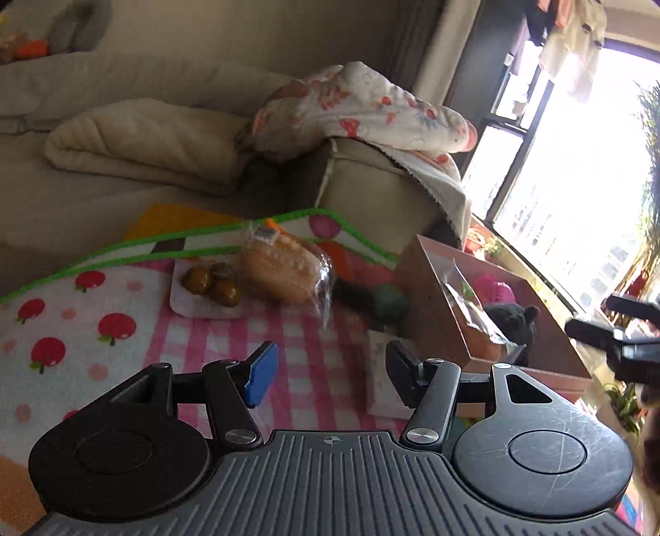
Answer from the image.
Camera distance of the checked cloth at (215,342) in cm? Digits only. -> 20.8
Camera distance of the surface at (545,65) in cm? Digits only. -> 115.8
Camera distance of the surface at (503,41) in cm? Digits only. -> 72.5
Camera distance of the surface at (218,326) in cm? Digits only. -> 22.3
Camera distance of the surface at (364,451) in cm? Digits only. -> 5.7
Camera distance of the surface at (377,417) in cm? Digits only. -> 20.6
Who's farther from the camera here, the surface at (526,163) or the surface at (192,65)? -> surface at (526,163)
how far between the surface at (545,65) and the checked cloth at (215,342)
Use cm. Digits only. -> 206.6
